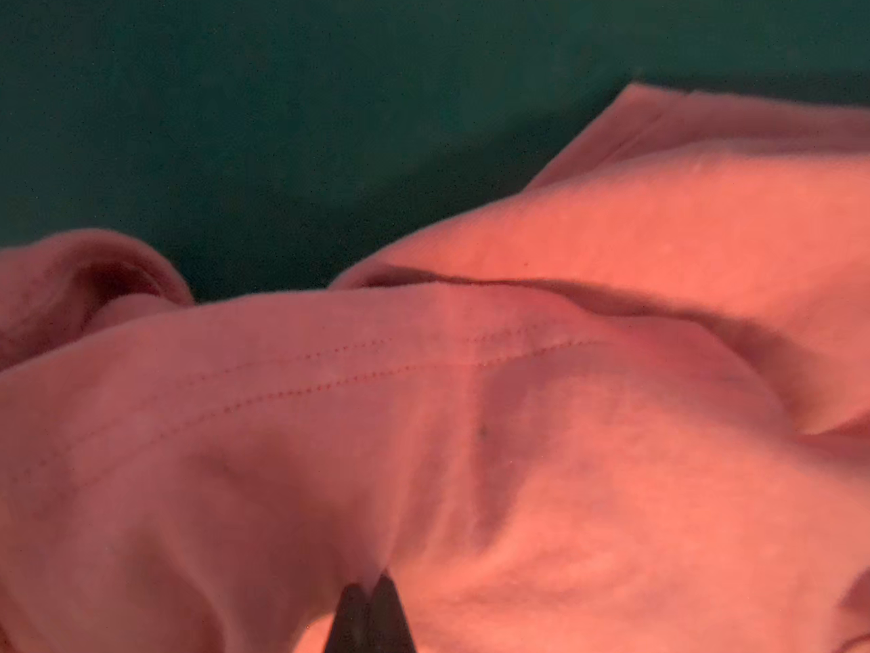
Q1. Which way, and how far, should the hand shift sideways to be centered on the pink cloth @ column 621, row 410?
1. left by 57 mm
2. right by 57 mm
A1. 2. right by 57 mm

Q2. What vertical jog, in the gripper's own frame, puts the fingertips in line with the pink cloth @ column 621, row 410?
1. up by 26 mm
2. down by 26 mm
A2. 1. up by 26 mm

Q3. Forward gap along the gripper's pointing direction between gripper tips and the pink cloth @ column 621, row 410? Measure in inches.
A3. 0.8 in

